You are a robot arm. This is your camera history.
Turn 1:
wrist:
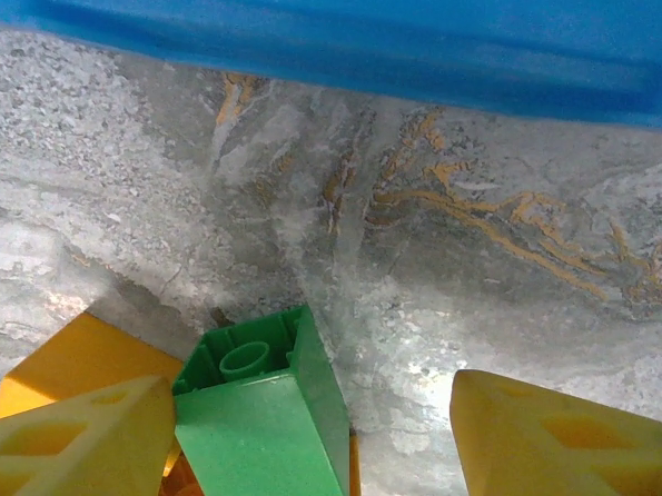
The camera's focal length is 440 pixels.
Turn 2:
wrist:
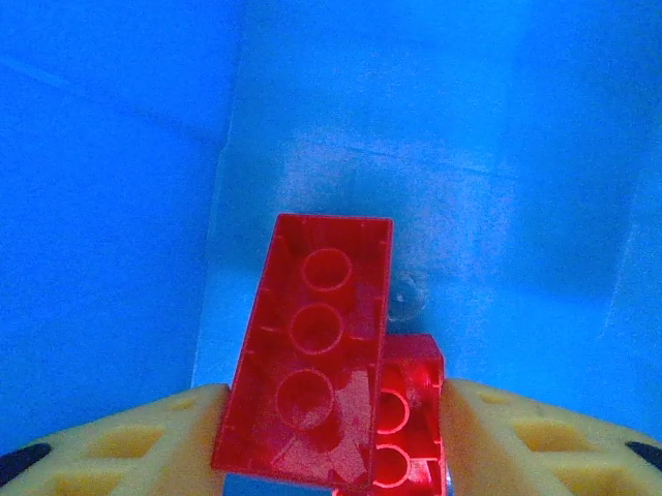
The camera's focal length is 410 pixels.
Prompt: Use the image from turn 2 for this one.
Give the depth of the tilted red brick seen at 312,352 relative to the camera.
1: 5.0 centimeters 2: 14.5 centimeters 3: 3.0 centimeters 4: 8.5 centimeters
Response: 4: 8.5 centimeters

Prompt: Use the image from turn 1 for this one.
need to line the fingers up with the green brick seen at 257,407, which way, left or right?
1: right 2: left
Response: 2: left

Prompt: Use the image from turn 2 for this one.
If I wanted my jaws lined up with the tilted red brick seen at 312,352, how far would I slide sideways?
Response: Left: 0.5 centimeters

